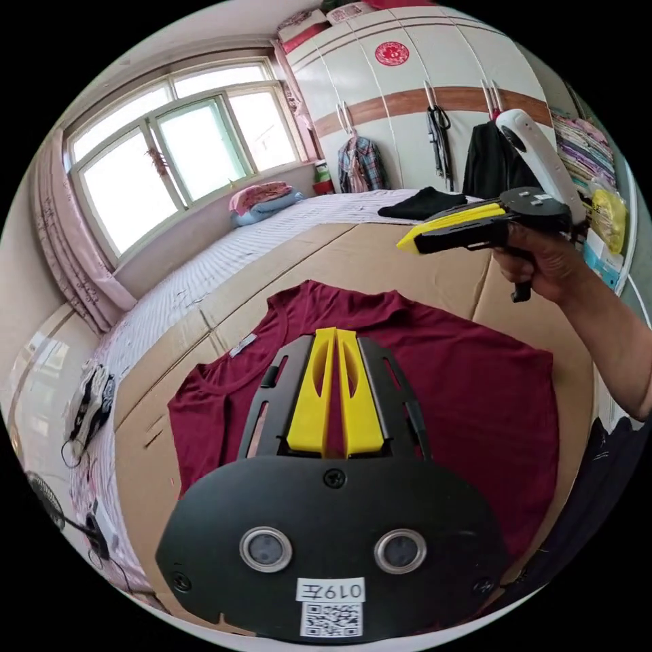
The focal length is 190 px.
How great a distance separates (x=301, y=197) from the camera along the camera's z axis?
7.117 ft

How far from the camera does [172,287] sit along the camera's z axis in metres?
1.354

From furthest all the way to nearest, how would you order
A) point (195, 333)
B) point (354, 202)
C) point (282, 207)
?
point (282, 207) → point (354, 202) → point (195, 333)

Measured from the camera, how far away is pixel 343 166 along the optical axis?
2073mm

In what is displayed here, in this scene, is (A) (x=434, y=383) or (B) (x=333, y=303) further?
(B) (x=333, y=303)

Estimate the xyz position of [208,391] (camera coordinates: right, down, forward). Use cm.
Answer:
(-29.3, 14.9, 39.8)

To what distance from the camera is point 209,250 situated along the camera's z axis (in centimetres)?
182.1

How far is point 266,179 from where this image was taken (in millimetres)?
2319

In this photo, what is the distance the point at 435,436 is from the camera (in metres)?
0.221

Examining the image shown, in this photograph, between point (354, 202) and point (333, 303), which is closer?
point (333, 303)

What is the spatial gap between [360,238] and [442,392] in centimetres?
70.0

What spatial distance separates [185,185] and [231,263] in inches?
87.58

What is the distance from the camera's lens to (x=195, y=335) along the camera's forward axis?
615mm

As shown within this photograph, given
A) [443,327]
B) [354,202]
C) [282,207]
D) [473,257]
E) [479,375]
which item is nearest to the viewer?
[479,375]

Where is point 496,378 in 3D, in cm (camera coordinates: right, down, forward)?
(27.6, 7.9, 23.6)

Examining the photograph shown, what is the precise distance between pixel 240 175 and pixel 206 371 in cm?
325.5

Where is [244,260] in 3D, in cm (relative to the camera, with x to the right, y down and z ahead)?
(-53.5, -44.3, 110.0)

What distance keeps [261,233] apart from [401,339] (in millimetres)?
1584

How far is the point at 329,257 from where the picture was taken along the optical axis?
0.699m

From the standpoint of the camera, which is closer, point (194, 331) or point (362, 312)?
point (362, 312)

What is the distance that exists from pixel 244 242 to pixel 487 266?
1.664 meters

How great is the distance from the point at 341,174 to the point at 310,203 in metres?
1.001

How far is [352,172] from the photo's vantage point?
6.603ft
